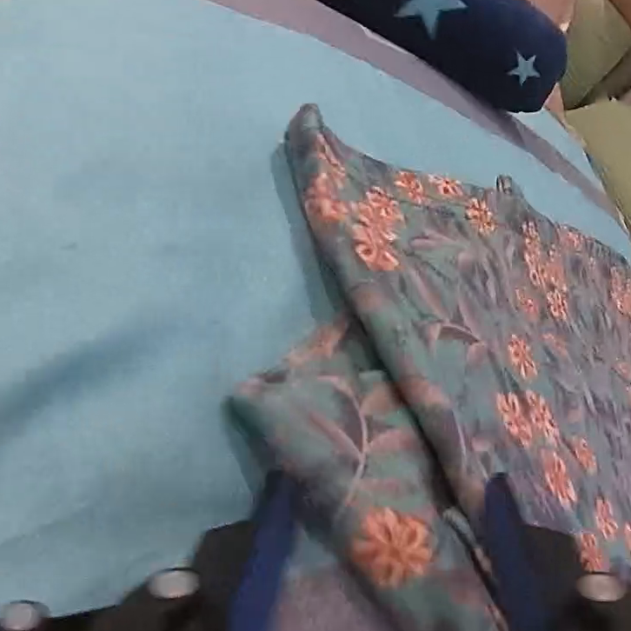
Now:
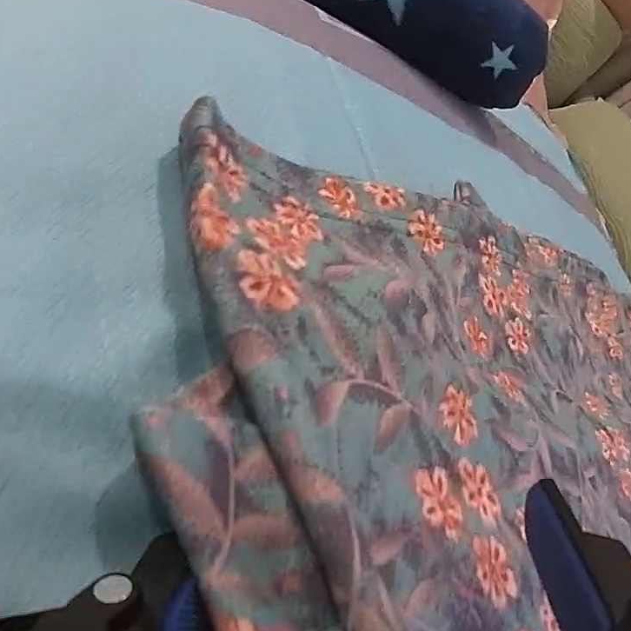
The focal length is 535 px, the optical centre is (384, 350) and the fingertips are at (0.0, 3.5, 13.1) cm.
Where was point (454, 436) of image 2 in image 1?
[520, 372]
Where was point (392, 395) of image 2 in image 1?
[473, 336]
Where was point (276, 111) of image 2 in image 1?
[350, 117]
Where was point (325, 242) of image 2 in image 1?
[406, 222]
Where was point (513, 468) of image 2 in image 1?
[565, 403]
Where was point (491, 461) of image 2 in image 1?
[549, 395]
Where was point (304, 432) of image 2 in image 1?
[416, 356]
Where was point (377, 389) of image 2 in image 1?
[461, 332]
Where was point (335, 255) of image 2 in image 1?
[415, 232]
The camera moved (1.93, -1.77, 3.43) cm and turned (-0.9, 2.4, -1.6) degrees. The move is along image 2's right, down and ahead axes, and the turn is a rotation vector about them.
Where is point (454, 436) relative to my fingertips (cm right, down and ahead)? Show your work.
In image 1: (520, 372)
Lens distortion: small
Without the rotation = (520, 372) rotated by (0.9, -2.4, 1.6) degrees = (496, 367)
Shift in y = 367 - 436 = -69 px
Pixels from centre = 367 - 350 = 17 px
Depth = (focal length * move down - pixels from centre * move ahead) / shift = (535 * (-1.77) - 17 * 3.43) / (-69) = (-946.95 - 58.31) / (-69) = -1005.26 / (-69) = 14.6 cm
Right of the camera = (x - centre x) * depth / focal length = (454 - 384) * 14.6 / 535 = 1.9 cm
Down from the camera = (y - centre y) * depth / focal length = (436 - 350) * 14.6 / 535 = 2.3 cm
From the fingertips = (right, down, depth) - fingertips = (1.9, 2.3, 14.6) - (0.0, 3.5, 13.1) = (1.9, -1.2, 1.5) cm
Would the fingertips close on that exact spot? no
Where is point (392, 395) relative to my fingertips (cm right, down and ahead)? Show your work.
In image 1: (473, 336)
Lens distortion: small
Without the rotation = (473, 336) rotated by (0.9, -2.4, 1.6) degrees = (451, 330)
Shift in y = 330 - 395 = -65 px
Pixels from centre = 330 - 350 = -20 px
Depth = (focal length * move down - pixels from centre * move ahead) / shift = (535 * (-1.77) - (-20) * 3.43) / (-65) = (-946.95 - (-68.6)) / (-65) = -878.35 / (-65) = 13.5 cm
Right of the camera = (x - centre x) * depth / focal length = (392 - 384) * 13.5 / 535 = 0.2 cm
Down from the camera = (y - centre y) * depth / focal length = (395 - 350) * 13.5 / 535 = 1.1 cm
From the fingertips = (right, down, depth) - fingertips = (0.2, 1.1, 13.5) - (0.0, 3.5, 13.1) = (0.2, -2.4, 0.4) cm
Would the fingertips close on that exact spot? no
